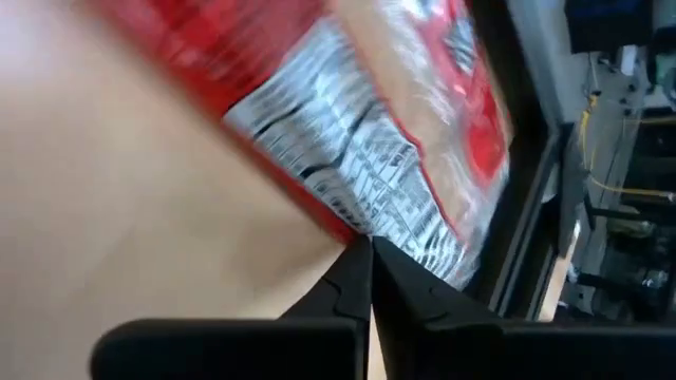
**Question:** The spot at pixel <302, 74> is how far from the spot at pixel <223, 159> (centimetres)? Round it.
**Answer:** 3

**Question:** The spot at pixel <515, 167> is how far from the spot at pixel <254, 134> (centimetres)? Round it.
**Answer:** 15

**Question:** The spot at pixel <304, 301> is how far from the spot at pixel <271, 170> (centimetres)? Round it.
**Answer:** 4

**Question:** Which is closer to where the photo was taken from, the spot at pixel <534, 143> or the spot at pixel <254, 134>?
**Answer:** spot at pixel <254, 134>

**Question:** What depth would a depth sensor at the camera report for the spot at pixel <271, 170> (centimetres)? Round it.
**Answer:** 9

**Question:** What's the range from the camera to the spot at pixel <223, 159> (centimetres)? Round it.
**Answer:** 8

**Question:** Can you see whether the spot at pixel <304, 301> or the spot at pixel <515, 167> is farther from the camera?
**Answer:** spot at pixel <515, 167>

**Question:** depth of the spot at pixel <302, 74>
I need it in centimetres. Round it.
**Answer:** 9

